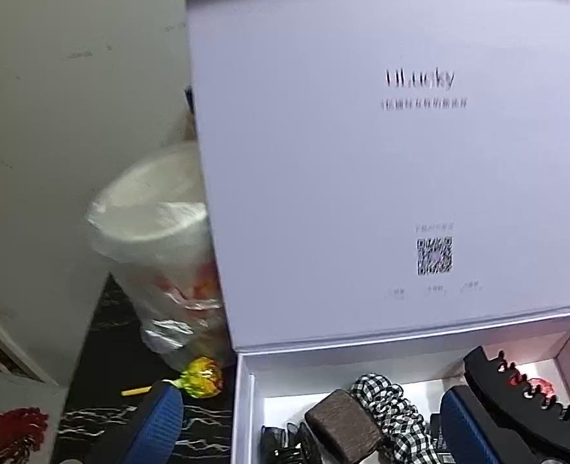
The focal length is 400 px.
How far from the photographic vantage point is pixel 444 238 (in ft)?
0.635

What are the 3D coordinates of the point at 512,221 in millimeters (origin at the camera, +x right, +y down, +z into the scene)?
(120, -8, 188)

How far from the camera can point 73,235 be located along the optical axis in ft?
1.596

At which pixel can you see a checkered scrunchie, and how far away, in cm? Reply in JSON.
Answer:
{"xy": [400, 438], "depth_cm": 18.5}

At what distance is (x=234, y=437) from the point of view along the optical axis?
0.178 meters

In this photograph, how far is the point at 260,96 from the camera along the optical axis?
0.188 metres

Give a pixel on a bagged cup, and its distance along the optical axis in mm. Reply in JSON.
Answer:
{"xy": [166, 256], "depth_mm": 206}

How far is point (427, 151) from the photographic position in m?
0.186

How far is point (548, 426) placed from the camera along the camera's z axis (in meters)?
0.148

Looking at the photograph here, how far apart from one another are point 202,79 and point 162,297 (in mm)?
126

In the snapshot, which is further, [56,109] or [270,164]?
[56,109]

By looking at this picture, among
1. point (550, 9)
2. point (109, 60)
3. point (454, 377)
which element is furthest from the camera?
point (109, 60)

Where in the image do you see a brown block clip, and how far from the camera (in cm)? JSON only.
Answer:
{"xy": [342, 429], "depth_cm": 18.8}

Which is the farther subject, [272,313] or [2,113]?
[2,113]

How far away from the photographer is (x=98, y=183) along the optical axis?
433mm

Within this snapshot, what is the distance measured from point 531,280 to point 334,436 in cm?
14.1

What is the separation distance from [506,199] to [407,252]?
0.062 m

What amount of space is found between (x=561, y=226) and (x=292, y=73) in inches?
6.59

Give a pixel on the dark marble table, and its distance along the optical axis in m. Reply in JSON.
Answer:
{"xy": [205, 445], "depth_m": 0.232}

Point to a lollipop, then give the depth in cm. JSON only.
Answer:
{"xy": [201, 376], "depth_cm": 24.7}

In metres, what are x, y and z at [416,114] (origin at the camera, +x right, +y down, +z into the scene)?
(0.063, -0.059, 0.183)

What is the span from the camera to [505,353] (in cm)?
22.0

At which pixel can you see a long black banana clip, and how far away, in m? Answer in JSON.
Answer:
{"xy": [536, 413], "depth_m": 0.158}
